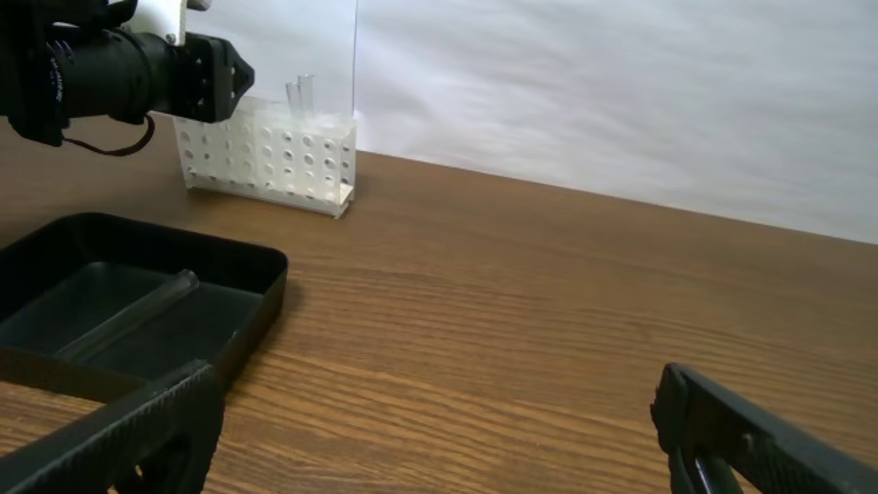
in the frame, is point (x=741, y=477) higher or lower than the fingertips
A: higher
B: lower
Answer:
B: lower
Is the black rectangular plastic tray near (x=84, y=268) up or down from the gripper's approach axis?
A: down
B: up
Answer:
A: down
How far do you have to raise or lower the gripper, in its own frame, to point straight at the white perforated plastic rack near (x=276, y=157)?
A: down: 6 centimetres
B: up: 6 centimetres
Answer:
A: down: 6 centimetres
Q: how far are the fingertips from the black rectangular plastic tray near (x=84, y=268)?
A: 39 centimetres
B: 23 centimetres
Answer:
A: 39 centimetres
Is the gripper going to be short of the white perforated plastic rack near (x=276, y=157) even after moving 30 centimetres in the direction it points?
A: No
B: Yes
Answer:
B: Yes
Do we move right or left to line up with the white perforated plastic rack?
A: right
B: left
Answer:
B: left
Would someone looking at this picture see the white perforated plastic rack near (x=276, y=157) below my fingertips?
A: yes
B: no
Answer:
B: no
